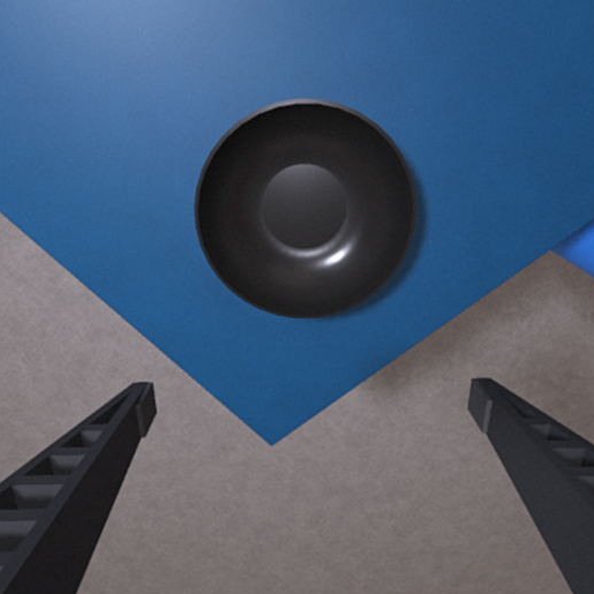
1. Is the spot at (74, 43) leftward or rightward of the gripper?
left
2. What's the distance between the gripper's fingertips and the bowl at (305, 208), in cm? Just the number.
29.2
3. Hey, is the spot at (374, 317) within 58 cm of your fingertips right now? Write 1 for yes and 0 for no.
1
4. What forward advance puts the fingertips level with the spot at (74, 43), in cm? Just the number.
28.5
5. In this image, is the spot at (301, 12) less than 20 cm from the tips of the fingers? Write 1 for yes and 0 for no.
0
